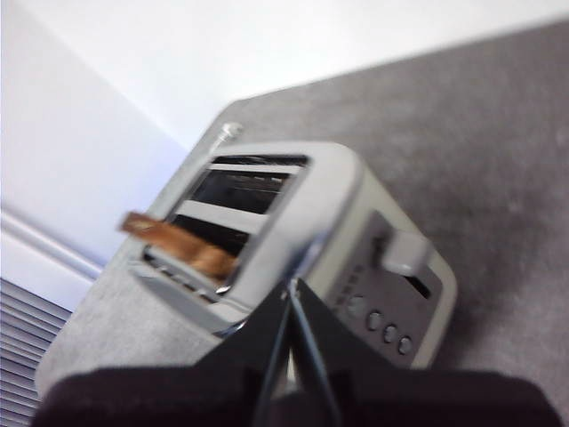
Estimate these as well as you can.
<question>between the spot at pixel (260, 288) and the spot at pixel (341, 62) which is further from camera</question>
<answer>The spot at pixel (341, 62).</answer>
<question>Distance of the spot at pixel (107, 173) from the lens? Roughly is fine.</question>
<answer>1367 mm.</answer>
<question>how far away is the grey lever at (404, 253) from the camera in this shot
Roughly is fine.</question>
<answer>237 mm.</answer>
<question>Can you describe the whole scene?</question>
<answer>A pale toaster with two slots sits on a mottled grey surface, and the view is tilted. A brown, bread-like slice pokes out of one slot, and a lever and some round buttons are on the end of the toaster. Dark gripper fingers reach in from the bottom, with a plain white area at the top and a ribbed grey object at the lower left.</answer>
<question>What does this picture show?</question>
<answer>It shows a white toaster with a brown slice sticking out of one slot, seen from just behind a dark gripper.</answer>
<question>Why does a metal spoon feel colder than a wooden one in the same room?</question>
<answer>Metal conducts heat away from your hand faster than wood does.</answer>
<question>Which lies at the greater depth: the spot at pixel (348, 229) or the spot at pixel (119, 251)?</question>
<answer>The spot at pixel (119, 251).</answer>
